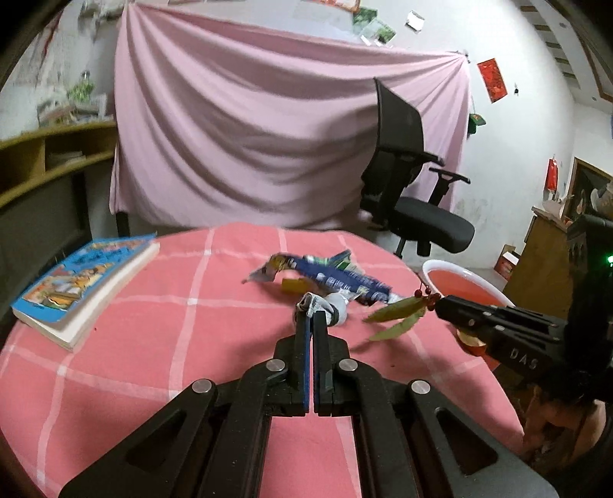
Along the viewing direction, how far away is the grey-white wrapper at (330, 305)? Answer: About 14.2 cm
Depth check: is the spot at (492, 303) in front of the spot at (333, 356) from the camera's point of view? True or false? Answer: False
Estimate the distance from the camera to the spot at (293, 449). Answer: About 10.9 cm
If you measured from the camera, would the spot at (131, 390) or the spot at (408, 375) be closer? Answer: The spot at (131, 390)
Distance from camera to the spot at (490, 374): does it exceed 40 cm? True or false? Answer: False
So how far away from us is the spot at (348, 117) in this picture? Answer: About 90.6 cm
